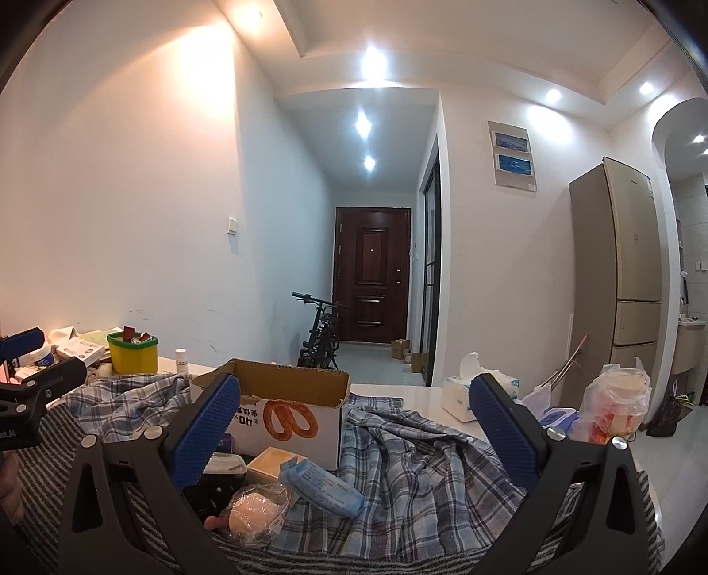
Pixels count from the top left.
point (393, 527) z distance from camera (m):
0.17
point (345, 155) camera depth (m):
2.90
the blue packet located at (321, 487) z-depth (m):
0.19
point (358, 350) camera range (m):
3.88
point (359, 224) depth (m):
4.25
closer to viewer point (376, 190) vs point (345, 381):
point (345, 381)
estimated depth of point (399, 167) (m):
3.10
